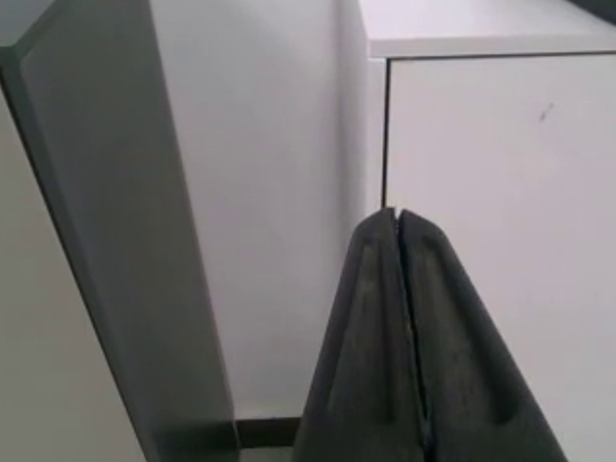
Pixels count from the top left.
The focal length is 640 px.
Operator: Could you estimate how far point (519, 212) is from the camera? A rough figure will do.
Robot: roughly 35 cm
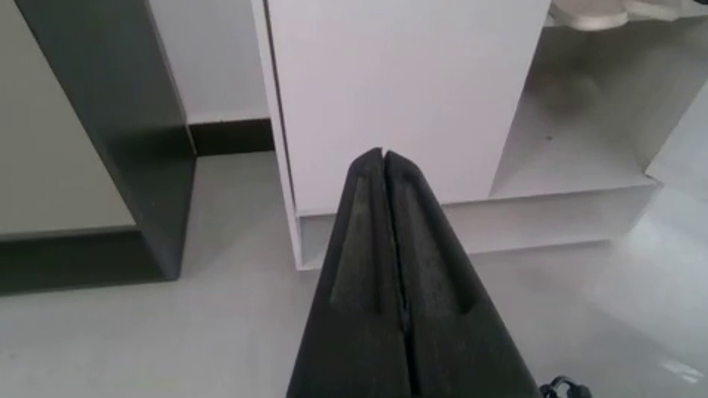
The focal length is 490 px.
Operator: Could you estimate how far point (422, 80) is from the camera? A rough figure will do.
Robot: roughly 44 cm
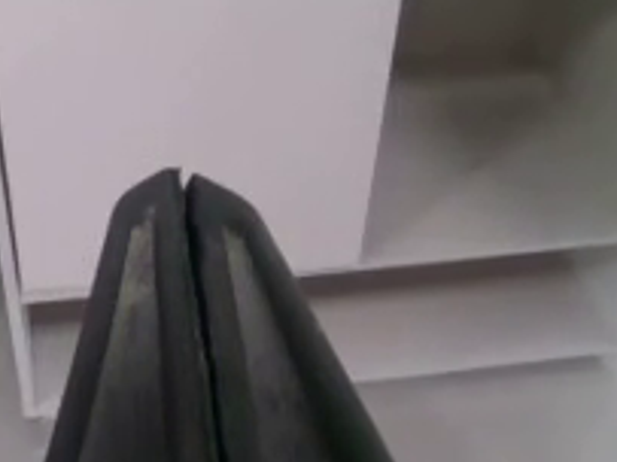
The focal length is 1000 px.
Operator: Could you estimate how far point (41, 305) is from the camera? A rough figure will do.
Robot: roughly 76 cm
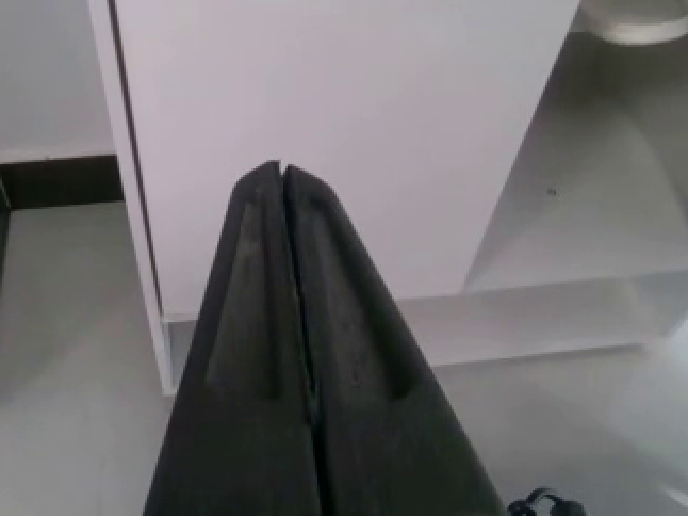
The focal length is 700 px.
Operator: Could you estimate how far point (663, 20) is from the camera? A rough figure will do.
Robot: roughly 43 cm
